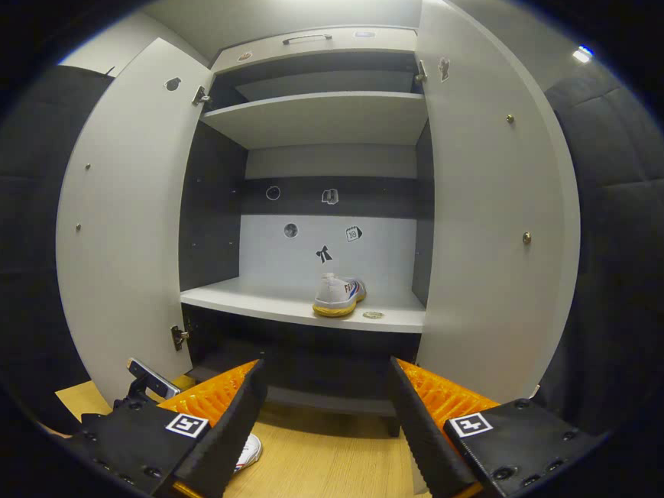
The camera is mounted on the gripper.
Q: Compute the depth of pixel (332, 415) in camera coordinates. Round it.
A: About 17 inches from the camera.
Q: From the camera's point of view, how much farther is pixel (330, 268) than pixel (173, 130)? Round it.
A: About 12 inches.
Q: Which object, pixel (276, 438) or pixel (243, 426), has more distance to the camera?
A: pixel (276, 438)
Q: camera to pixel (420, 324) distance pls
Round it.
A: Roughly 14 inches.
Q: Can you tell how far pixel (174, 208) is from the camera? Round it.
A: 15 inches from the camera.
